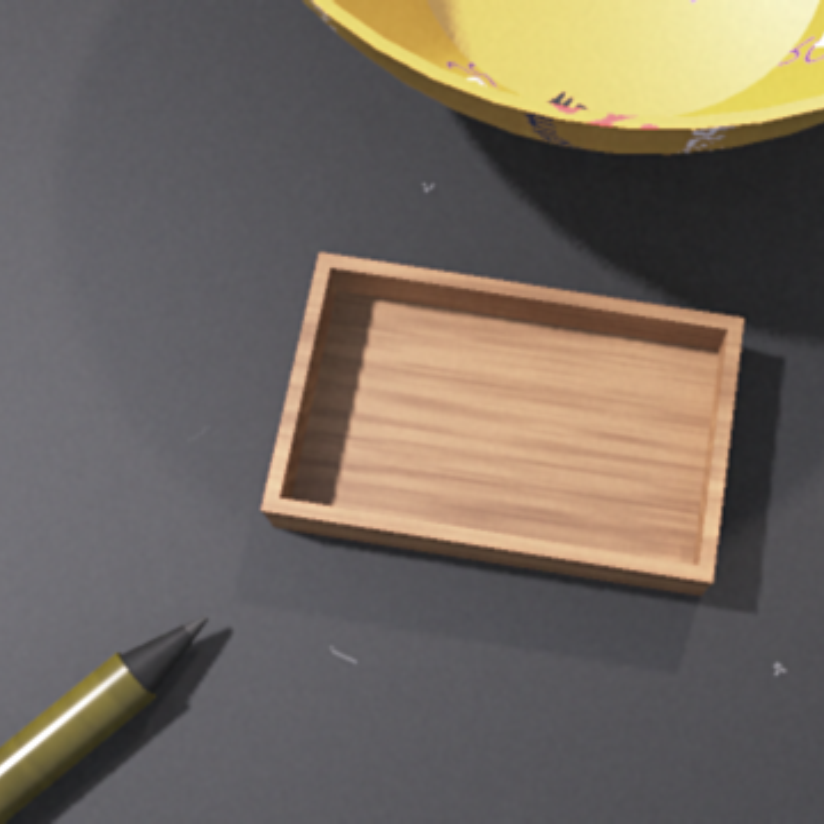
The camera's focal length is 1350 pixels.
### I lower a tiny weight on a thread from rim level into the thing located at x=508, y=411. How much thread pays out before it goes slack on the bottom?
1.1 centimeters.

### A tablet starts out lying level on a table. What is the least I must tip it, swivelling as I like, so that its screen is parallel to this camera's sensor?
18°.

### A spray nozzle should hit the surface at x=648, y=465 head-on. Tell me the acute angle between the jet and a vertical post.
0°.

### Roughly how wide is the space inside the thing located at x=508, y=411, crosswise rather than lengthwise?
4.6 centimeters.

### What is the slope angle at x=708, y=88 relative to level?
0°.

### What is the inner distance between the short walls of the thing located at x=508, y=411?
7.6 centimeters.

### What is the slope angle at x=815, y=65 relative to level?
53°.

